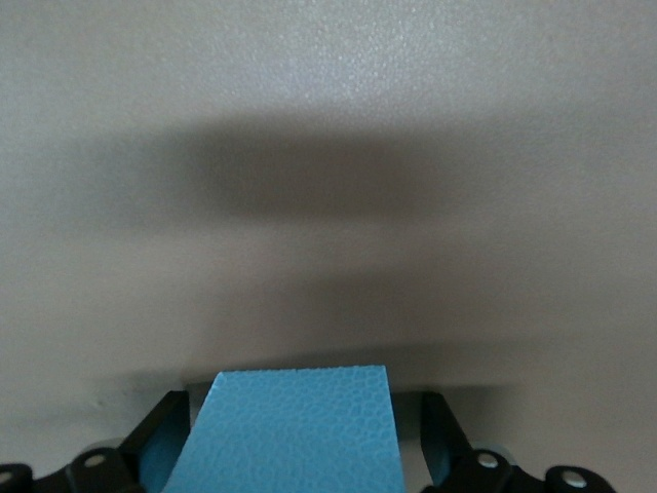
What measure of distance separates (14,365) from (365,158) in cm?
14.9

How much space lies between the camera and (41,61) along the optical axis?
110mm

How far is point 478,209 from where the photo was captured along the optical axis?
121 mm

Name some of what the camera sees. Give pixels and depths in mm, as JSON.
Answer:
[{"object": "blue block", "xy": [293, 431], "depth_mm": 118}]

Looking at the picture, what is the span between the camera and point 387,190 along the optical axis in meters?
0.119

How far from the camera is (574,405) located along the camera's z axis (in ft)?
0.479

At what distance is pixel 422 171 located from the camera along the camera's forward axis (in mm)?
116

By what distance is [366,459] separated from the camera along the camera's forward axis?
109mm

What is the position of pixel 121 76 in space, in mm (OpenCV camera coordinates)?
(-59, -49, 111)

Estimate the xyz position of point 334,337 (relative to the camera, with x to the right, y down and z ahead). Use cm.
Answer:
(0.1, 3.0, 13.8)

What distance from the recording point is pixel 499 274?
128 mm

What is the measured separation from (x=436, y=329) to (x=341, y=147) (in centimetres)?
6.8

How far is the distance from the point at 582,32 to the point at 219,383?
153 mm

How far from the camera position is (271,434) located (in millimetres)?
118

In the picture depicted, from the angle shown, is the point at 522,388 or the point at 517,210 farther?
the point at 522,388

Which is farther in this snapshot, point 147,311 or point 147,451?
point 147,311

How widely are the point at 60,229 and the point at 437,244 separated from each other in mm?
121

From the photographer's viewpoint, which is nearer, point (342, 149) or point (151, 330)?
point (342, 149)
